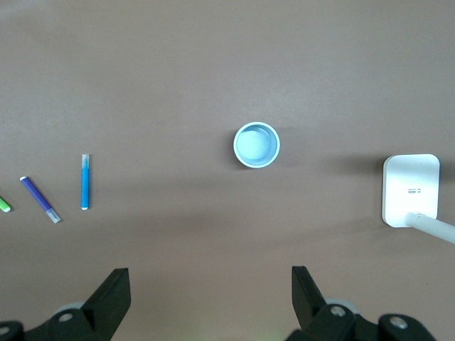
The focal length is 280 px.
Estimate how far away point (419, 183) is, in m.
0.629
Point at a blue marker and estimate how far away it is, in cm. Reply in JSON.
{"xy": [33, 191], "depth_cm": 64.4}
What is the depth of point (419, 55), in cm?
60.4
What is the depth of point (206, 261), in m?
0.673
